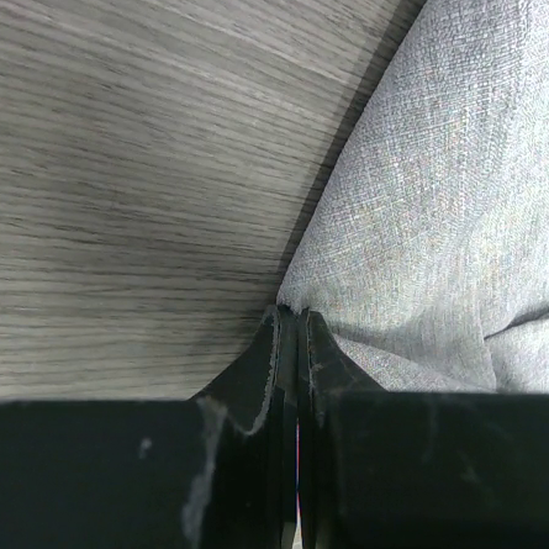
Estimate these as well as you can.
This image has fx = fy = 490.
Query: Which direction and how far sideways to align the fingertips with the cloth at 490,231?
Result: Right 7.6 centimetres.
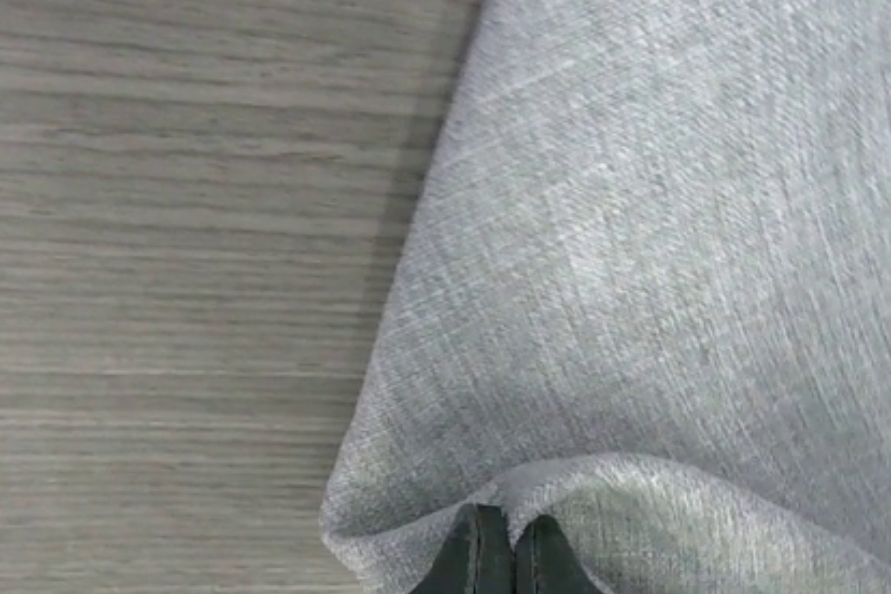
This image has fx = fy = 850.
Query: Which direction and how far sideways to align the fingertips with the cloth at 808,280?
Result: Right 5.6 centimetres.
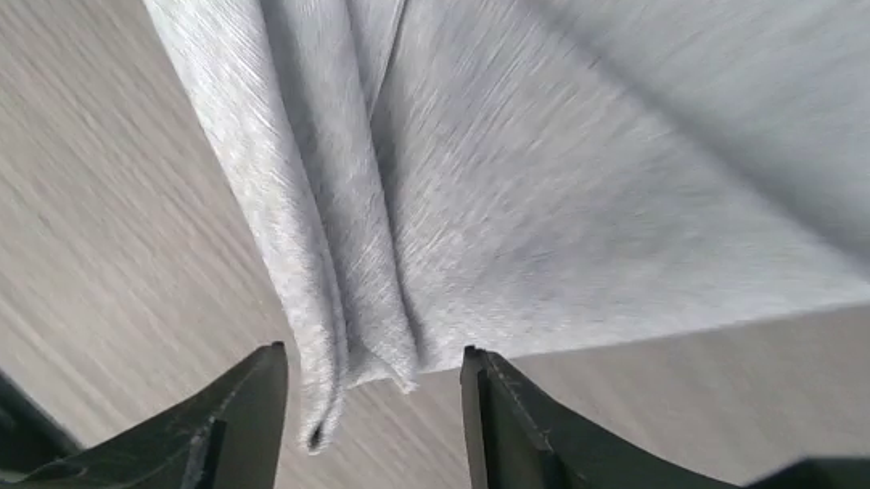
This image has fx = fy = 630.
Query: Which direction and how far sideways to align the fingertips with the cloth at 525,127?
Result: Right 3.8 centimetres.
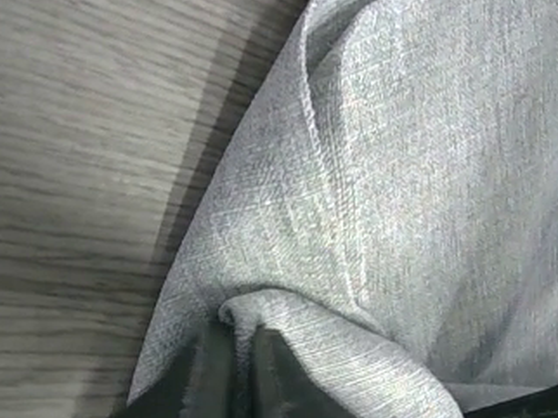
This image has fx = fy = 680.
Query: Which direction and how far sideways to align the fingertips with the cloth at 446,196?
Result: Right 5.8 centimetres.
